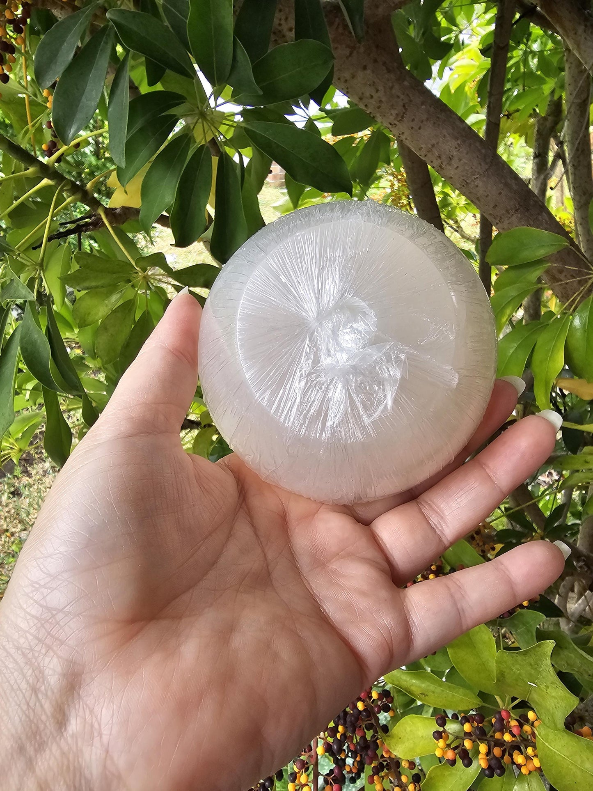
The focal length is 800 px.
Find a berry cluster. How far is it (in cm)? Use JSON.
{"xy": [490, 741], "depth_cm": 65.6}
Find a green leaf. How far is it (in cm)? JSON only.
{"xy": [81, 86], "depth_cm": 61.8}
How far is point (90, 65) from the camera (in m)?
0.617
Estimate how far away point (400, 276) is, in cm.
61.9
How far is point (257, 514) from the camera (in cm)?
70.5
